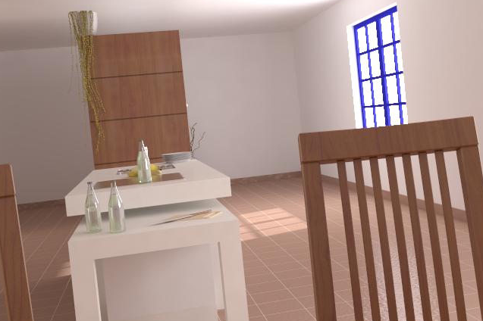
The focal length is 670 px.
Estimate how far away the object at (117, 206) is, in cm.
301.5
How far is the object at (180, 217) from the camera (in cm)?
321.6
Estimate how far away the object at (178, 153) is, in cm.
539.0
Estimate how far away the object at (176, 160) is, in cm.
539.1
